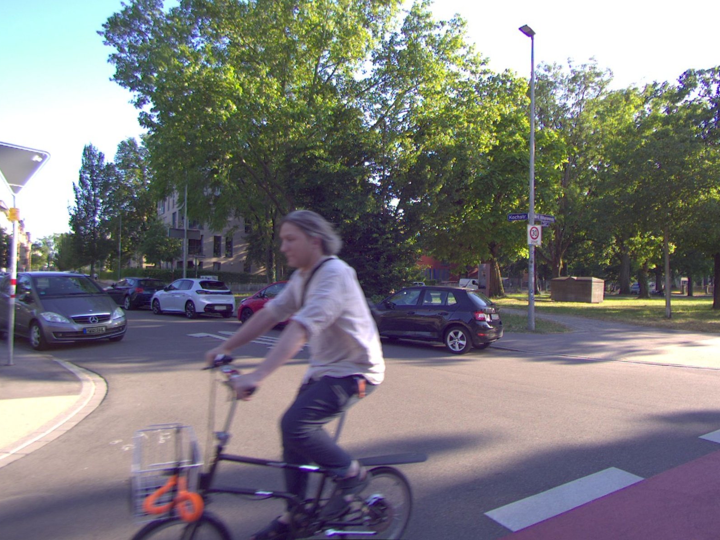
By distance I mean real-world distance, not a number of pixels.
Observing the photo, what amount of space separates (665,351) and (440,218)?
17.8 meters

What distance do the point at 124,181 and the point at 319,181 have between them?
51.9 metres

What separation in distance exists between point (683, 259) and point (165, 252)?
63.3 meters

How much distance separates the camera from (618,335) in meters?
12.0

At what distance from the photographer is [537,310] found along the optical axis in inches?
700

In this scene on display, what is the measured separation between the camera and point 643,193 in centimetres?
1868

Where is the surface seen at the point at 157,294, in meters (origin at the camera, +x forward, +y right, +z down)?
(17.40, -7.96, 0.92)

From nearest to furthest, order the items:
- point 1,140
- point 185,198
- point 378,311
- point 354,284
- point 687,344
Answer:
point 378,311 → point 354,284 → point 1,140 → point 687,344 → point 185,198

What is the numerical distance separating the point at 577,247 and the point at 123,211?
226 feet

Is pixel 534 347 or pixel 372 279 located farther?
pixel 534 347

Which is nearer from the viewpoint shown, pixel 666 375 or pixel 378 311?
pixel 378 311

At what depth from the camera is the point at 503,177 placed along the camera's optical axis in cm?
2385

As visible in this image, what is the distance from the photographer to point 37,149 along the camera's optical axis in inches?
294

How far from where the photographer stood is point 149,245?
4412cm

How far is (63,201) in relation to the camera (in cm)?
4265

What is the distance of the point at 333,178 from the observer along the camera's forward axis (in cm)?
1956

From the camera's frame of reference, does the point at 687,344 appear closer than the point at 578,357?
No

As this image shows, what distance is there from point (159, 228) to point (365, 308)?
155 feet

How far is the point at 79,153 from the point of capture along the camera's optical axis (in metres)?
43.7

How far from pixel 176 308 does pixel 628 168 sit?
18567 mm

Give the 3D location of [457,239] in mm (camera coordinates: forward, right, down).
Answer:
(30090, 6644, -1964)

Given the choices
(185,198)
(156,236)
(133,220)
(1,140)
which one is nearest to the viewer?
(1,140)

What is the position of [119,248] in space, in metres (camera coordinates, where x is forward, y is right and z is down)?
(65.83, -35.83, -3.12)
